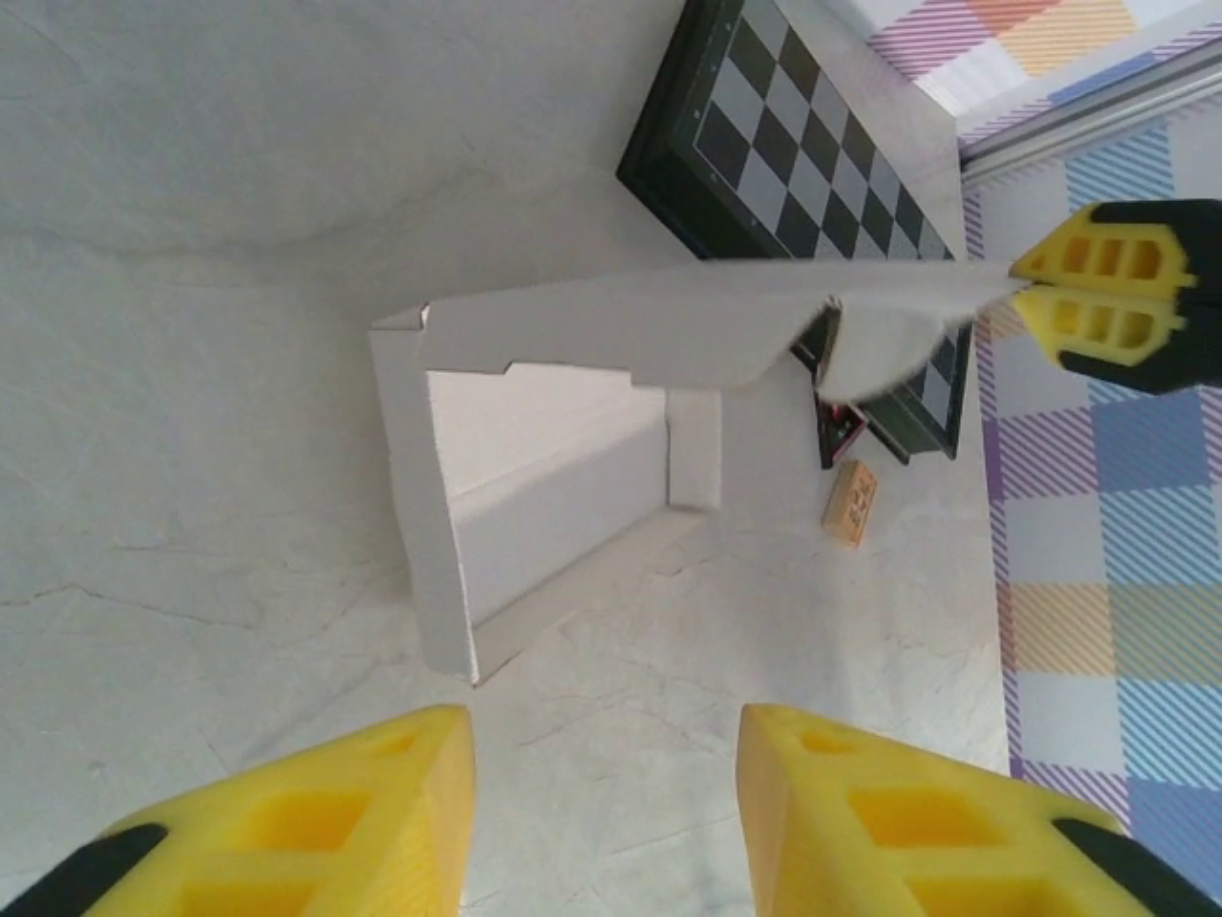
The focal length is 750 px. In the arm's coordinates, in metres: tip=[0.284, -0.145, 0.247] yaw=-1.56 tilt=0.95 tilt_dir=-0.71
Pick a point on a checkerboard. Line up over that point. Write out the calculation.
Checkerboard: at (753, 161)
Where the gripper would land: (159, 667)
Error right in the picture ≈ 0.281 m
Error up in the picture ≈ 0.288 m
Picture right, in the arm's axes = (cos(yaw), sin(yaw)) = (cos(-1.56), sin(-1.56)) = (0.011, -1.000)
Picture up, in the arm's axes = (-sin(yaw), cos(yaw)) = (1.000, 0.011)
Move = error right * picture right + error up * picture up = 0.281 * (0.011, -1.000) + 0.288 * (1.000, 0.011) = (0.291, -0.278) m
Target = tip + move = (0.284, -0.145) + (0.291, -0.278) = (0.575, -0.423) m
Length of the move = sqrt(0.291^2 + (-0.278)^2) = 0.402 m
Lined up already (within 0.02 m)? 0.402 >= 0.02, so no
